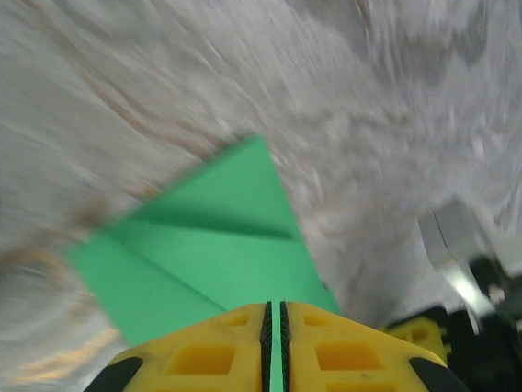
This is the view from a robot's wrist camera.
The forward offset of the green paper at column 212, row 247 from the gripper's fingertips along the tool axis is 6.1 cm.
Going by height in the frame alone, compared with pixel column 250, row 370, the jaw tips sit higher.
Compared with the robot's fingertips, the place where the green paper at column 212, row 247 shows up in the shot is higher.
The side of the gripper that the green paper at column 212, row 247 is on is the left.
